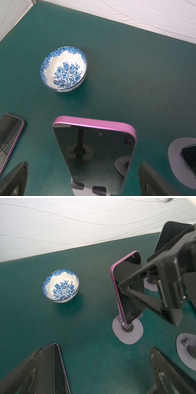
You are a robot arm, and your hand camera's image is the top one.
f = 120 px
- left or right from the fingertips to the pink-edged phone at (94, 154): Right
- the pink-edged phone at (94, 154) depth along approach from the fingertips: 0.021 m
